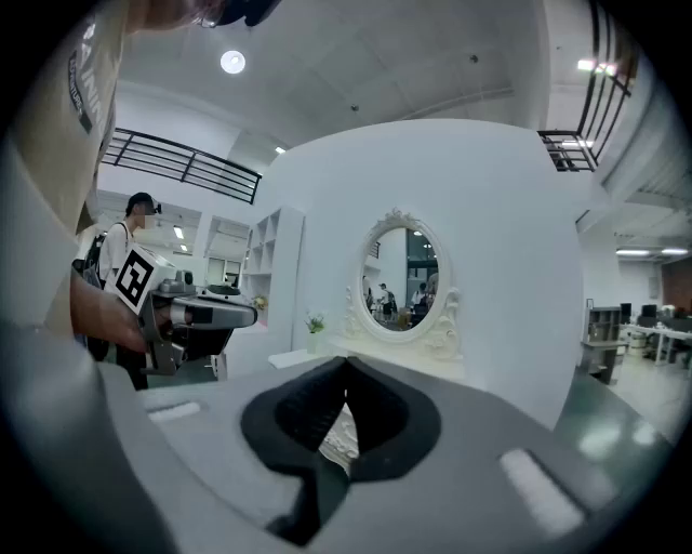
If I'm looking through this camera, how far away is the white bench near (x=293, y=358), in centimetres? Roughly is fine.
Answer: ~82 cm
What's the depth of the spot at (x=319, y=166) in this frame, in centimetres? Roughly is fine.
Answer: ~159 cm
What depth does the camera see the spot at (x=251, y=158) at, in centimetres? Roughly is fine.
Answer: ~311 cm
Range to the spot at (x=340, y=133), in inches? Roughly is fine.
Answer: ~59 in
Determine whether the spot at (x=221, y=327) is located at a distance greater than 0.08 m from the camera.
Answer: Yep
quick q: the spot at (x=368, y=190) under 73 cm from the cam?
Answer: Nope
